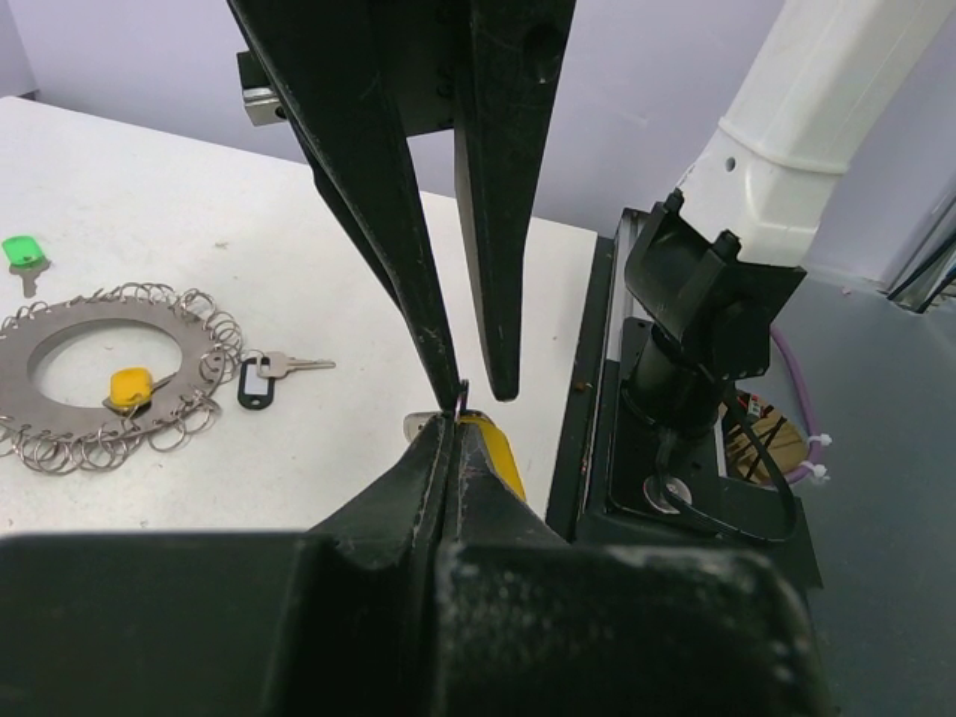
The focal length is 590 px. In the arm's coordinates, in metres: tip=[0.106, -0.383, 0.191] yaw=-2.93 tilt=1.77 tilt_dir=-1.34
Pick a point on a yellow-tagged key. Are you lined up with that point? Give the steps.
Yellow-tagged key: pixel (130, 384)
Spot straight below the gripper: (455, 432)
Error right in the picture ≈ -0.194 m
Error up in the picture ≈ 0.168 m
Picture right, in the arm's axes = (cos(yaw), sin(yaw)) = (cos(-2.93), sin(-2.93)) = (-0.978, -0.210)
Picture up, in the arm's axes = (-sin(yaw), cos(yaw)) = (0.210, -0.978)
Move = error right · picture right + error up · picture up = -0.194 · (-0.978, -0.210) + 0.168 · (0.210, -0.978) = (0.225, -0.124) m
Goal = tip + move = (0.106, -0.383) + (0.225, -0.124) = (0.331, -0.507) m
Distance to move = √(0.225² + (-0.124)²) = 0.257 m
Lined up (within 0.02 m)? 0.257 ≥ 0.02, so no
